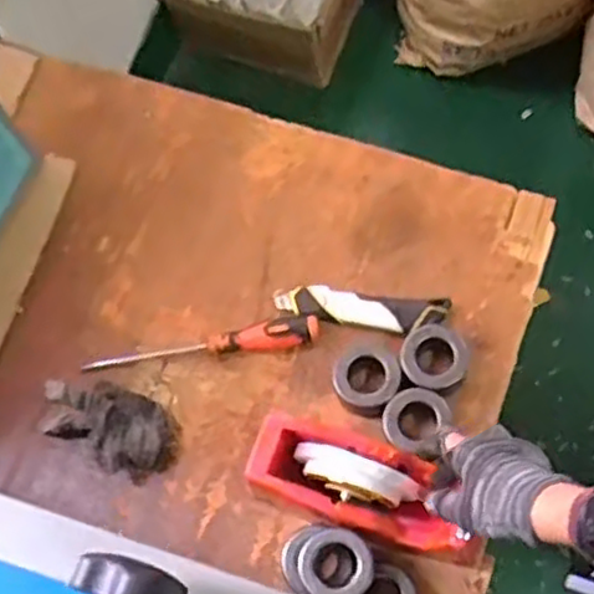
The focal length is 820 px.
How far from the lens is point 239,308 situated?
80.7cm

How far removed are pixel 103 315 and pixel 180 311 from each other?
0.257ft

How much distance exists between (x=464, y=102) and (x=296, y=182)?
2.798 feet

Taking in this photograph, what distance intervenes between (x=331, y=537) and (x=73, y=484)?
261 millimetres

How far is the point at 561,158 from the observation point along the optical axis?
1540mm

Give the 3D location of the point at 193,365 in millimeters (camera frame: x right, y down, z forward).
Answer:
(-98, 67, 802)

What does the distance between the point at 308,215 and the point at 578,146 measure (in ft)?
2.859

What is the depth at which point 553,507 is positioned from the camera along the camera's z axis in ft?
1.669

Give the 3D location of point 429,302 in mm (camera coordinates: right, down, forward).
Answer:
(125, 5, 774)

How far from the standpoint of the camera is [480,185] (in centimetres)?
81.4

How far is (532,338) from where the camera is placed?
140.6 cm

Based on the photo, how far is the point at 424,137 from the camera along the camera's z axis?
64.82 inches

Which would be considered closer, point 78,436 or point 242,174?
point 78,436

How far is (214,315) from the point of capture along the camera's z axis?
0.809m

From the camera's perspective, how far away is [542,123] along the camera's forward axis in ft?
5.064

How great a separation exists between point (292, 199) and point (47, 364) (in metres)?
0.285

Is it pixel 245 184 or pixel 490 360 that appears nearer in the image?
pixel 490 360

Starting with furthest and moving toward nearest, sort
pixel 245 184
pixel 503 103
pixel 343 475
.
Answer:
pixel 503 103
pixel 245 184
pixel 343 475

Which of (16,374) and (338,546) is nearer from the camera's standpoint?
(338,546)

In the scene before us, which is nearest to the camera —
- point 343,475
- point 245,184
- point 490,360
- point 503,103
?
point 343,475

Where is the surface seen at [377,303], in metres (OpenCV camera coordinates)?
(0.076, 0.007, 0.774)

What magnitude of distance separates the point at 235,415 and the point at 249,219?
196mm

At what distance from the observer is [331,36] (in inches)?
59.29
